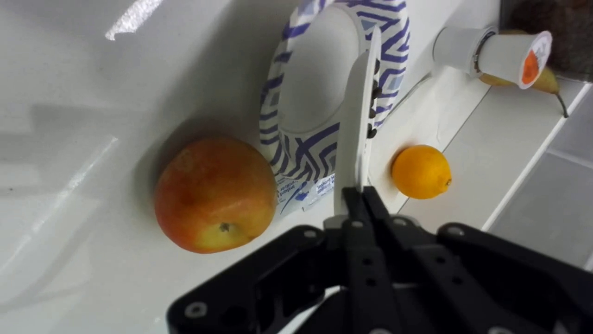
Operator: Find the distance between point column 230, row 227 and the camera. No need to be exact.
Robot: ~214 millimetres
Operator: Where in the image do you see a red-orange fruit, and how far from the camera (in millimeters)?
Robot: column 215, row 195, 200 millimetres
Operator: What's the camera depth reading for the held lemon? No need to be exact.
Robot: Not visible
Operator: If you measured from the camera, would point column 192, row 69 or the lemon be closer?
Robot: Point column 192, row 69
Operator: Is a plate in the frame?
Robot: Yes
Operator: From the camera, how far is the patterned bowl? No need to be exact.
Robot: ~229 millimetres
